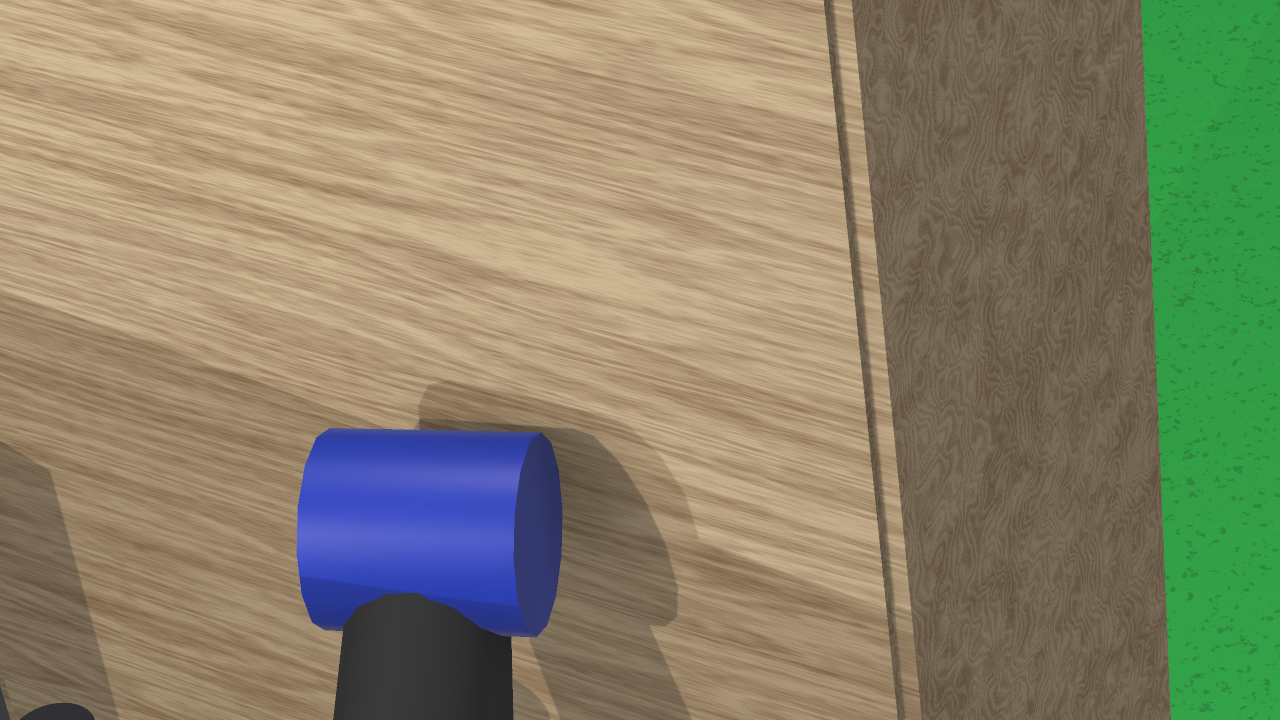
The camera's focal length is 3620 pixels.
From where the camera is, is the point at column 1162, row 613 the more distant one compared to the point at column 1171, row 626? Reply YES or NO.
NO
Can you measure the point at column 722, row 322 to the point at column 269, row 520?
approximately 0.28 meters
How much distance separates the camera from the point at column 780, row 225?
approximately 1.20 meters
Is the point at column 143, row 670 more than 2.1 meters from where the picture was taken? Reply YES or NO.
NO
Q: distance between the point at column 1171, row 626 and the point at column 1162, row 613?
approximately 1.28 meters
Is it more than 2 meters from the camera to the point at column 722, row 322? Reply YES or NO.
NO
